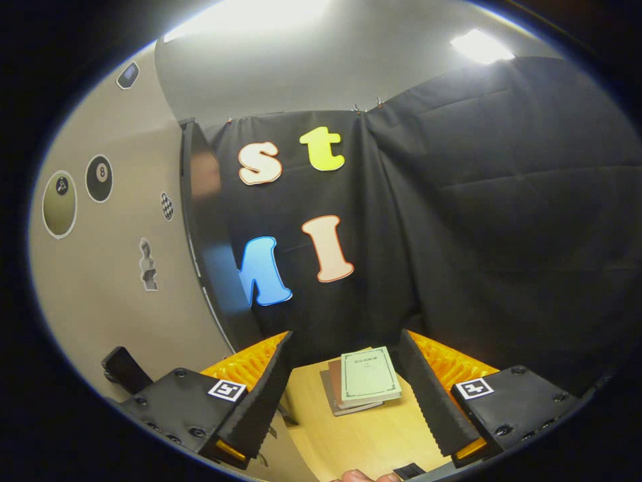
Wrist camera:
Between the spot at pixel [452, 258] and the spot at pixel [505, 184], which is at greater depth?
the spot at pixel [452, 258]
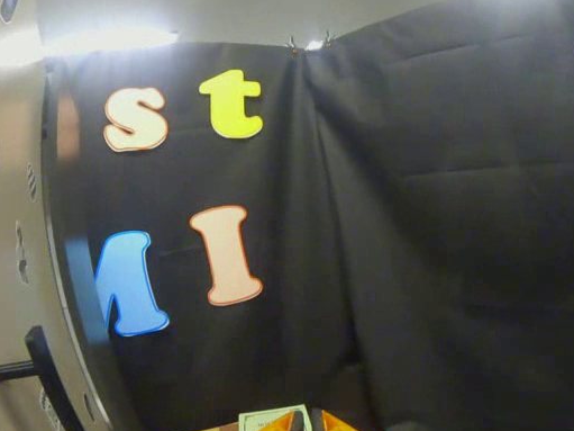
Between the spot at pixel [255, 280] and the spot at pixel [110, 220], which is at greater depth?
the spot at pixel [255, 280]
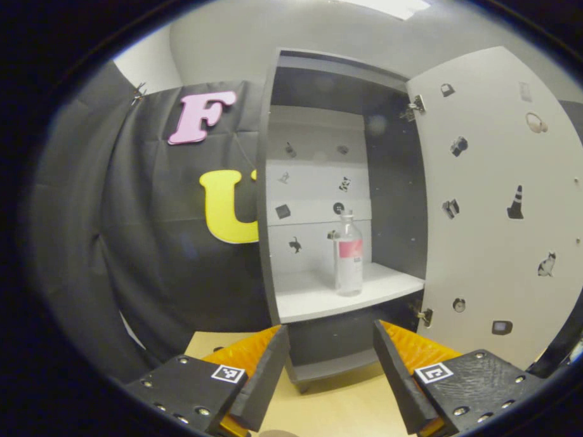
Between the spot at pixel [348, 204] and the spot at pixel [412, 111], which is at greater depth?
the spot at pixel [348, 204]
